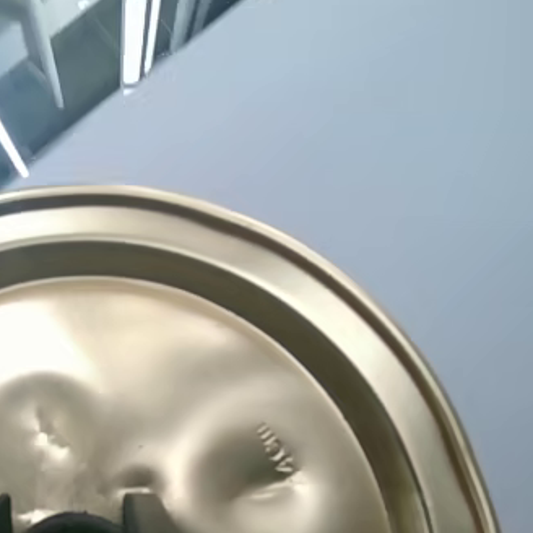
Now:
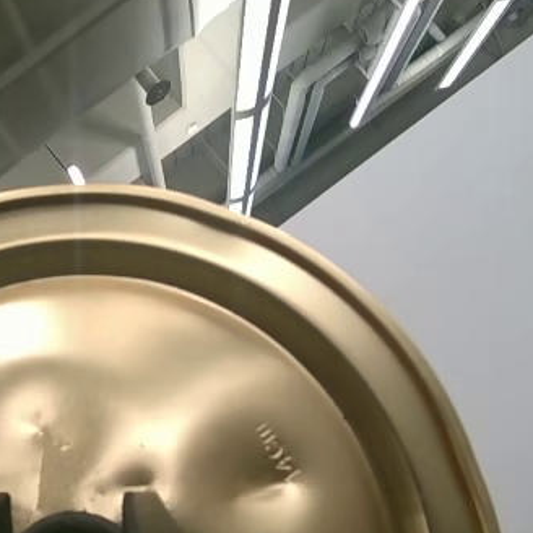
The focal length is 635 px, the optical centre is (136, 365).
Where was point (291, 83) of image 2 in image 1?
out of view
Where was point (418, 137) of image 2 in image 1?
out of view
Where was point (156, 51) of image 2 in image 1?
out of view
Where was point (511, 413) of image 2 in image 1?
[378, 270]
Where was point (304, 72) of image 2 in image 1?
out of view
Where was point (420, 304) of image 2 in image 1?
[294, 159]
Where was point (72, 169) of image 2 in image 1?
out of view
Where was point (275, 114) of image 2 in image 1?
out of view
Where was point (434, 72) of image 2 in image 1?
out of view
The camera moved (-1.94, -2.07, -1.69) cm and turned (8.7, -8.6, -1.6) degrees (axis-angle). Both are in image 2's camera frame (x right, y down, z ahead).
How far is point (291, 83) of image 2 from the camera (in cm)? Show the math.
Same point in image 1: out of view, so can't triangulate
Depth: about 176.1 cm
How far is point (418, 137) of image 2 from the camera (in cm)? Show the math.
Same point in image 1: out of view, so can't triangulate
Depth: about 34.8 cm
